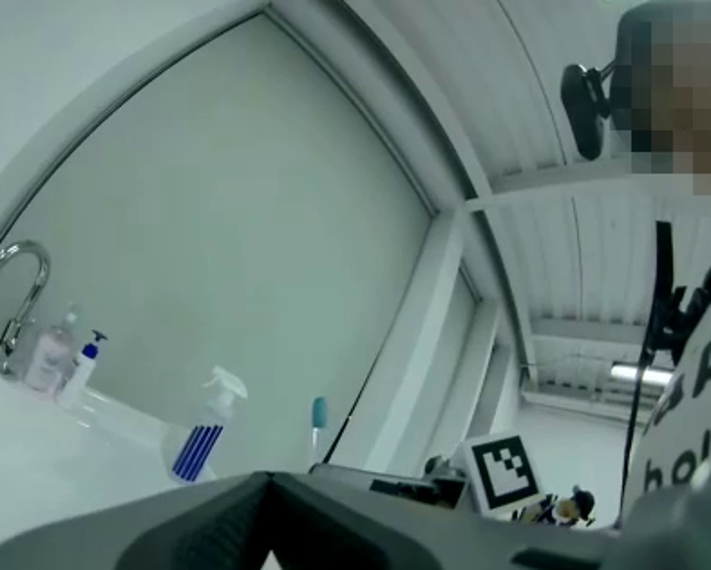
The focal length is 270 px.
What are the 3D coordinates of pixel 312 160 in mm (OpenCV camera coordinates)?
(-169, -558, 1193)

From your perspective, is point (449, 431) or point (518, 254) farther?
point (518, 254)

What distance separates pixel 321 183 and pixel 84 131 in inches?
36.45

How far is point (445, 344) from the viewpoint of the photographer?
2.042 m

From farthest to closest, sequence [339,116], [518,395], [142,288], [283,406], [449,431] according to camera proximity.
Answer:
[518,395]
[449,431]
[339,116]
[283,406]
[142,288]

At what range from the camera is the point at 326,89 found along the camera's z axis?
4.317 feet

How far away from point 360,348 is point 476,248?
4.315ft

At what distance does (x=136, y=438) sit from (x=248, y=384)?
49.4 centimetres

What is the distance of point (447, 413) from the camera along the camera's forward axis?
6.554ft

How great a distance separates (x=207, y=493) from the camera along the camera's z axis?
6.3 cm

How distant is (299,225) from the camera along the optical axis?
1113mm

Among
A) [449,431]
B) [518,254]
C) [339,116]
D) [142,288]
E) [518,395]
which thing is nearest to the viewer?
[142,288]

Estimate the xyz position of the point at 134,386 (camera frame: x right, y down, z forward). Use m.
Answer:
(-0.647, 0.289, 0.596)

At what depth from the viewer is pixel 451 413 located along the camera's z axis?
1.987m

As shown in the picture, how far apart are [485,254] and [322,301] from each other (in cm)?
155.2

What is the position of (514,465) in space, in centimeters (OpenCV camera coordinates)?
(13.9, 13.6, 19.0)

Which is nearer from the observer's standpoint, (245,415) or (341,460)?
(245,415)

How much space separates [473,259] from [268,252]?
1749 millimetres

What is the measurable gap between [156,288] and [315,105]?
1118mm

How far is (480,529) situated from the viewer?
0.057m

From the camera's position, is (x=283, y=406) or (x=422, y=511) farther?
(x=283, y=406)

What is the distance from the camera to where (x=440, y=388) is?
199.1 centimetres

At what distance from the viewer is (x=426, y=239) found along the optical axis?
1849mm
